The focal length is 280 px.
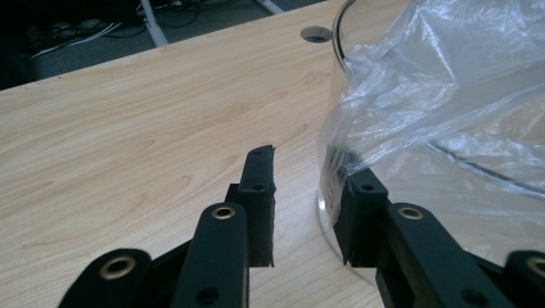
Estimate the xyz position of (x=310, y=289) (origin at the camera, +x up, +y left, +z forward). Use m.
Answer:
(-0.100, -0.028, 0.206)

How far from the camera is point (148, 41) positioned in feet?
5.254

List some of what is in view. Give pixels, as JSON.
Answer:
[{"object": "clear container", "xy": [337, 128]}]

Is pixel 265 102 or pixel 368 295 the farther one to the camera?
pixel 265 102

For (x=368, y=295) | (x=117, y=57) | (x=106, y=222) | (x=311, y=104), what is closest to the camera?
(x=368, y=295)

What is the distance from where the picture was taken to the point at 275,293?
205 mm

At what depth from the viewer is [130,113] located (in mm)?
319

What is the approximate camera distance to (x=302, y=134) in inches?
11.81

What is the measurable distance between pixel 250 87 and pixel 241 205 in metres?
0.290

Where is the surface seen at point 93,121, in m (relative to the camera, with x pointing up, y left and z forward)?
(0.037, 0.202, 0.312)

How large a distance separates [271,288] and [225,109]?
0.650 ft

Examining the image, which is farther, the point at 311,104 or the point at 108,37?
the point at 108,37

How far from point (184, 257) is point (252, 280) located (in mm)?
160

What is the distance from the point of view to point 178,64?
378 millimetres

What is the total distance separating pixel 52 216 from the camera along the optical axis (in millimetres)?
241

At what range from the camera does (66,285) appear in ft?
0.679

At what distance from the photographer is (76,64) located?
4.792 feet

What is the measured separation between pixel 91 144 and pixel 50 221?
86mm
